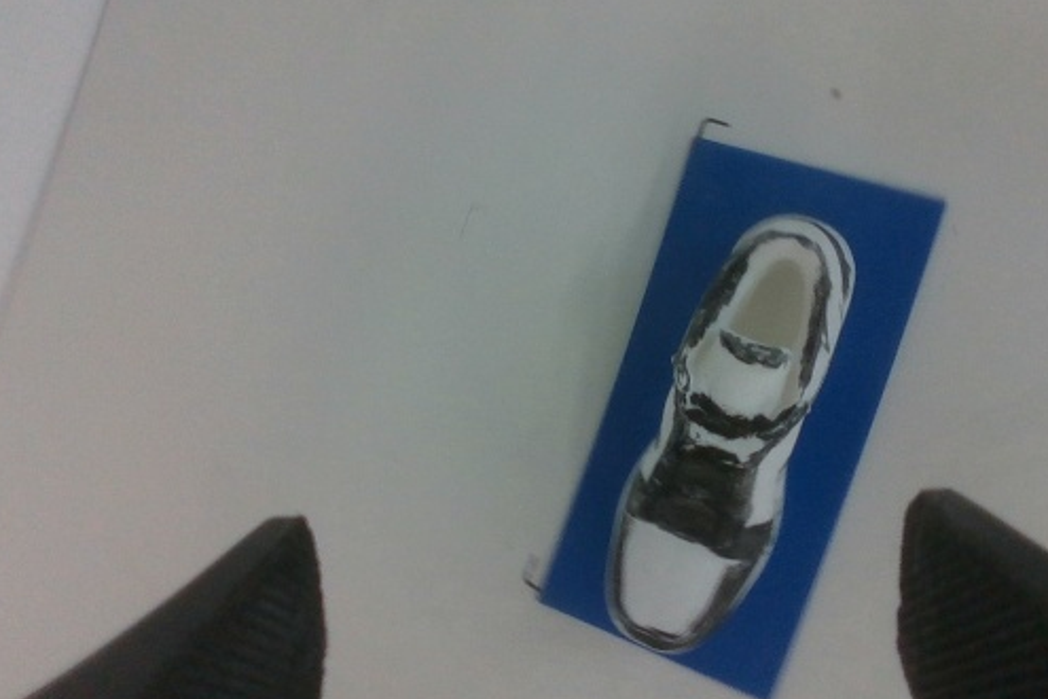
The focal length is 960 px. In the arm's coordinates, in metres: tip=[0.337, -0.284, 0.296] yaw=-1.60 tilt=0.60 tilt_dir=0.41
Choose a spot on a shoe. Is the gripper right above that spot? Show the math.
Shoe: pixel (733, 441)
Spot straight below the gripper: (802, 507)
Offset right in the picture ≈ -0.016 m
Offset up in the picture ≈ 0.024 m
Picture right, in the arm's axes = (cos(yaw), sin(yaw)) = (cos(-1.60), sin(-1.60)) = (-0.029, -1.000)
Picture up, in the arm's axes = (-sin(yaw), cos(yaw)) = (1.000, -0.029)
Move = offset right × picture right + offset up × picture up = -0.016 × (-0.029, -1.000) + 0.024 × (1.000, -0.029) = (0.024, 0.015) m
Goal = tip + move = (0.337, -0.284) + (0.024, 0.015) = (0.361, -0.269) m
Distance to move = √(0.024² + 0.015²) = 0.028 m
Lined up (within 0.02 m)? 0.028 ≥ 0.02, so no
